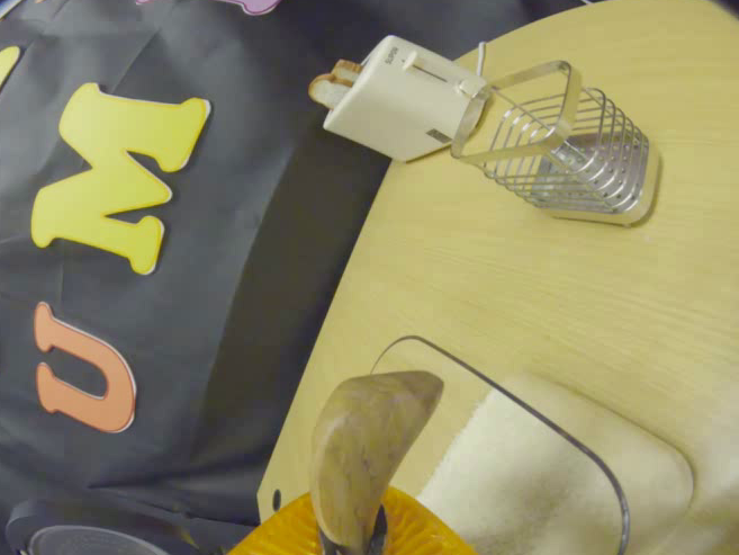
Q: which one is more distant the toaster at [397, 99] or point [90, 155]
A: point [90, 155]
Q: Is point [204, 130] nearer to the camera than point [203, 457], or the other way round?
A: point [204, 130]
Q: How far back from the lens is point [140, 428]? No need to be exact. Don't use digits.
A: sixty-seven centimetres
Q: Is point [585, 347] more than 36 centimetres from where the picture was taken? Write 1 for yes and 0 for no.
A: 0
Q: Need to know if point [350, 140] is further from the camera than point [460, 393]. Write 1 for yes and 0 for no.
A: 1
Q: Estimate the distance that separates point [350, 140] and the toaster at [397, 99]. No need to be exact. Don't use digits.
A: twenty-five centimetres
